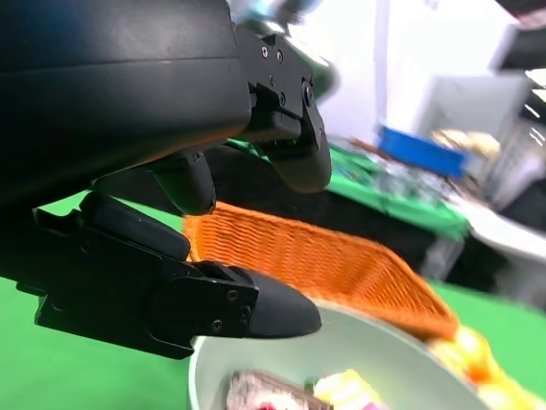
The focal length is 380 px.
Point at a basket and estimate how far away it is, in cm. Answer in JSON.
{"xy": [337, 268], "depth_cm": 50.6}
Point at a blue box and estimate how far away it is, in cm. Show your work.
Pixel: (420, 153)
Opposite edges: (381, 140), (462, 166)
Span in the image = √((462 - 381)² + (166 - 140)²) = 85 px
Real span ≈ 24.2 cm
Distance = focal length × real span / span in the image = 380 × 24.2 / 85 = 108.2 cm
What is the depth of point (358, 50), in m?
1.960
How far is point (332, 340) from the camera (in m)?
0.302
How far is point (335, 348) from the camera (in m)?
0.303
